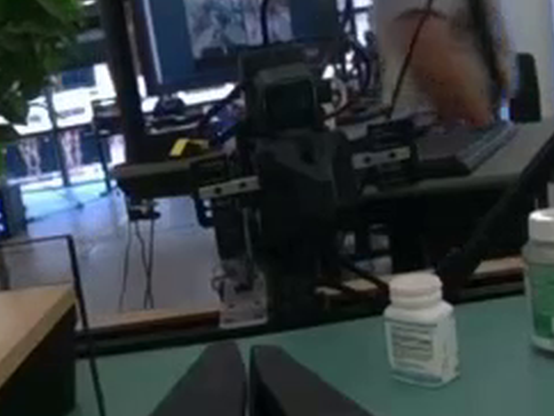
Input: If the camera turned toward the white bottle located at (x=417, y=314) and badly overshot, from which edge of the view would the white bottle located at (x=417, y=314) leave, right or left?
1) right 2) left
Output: 2
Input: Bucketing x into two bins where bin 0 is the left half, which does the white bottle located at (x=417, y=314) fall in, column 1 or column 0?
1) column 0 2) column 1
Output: 2
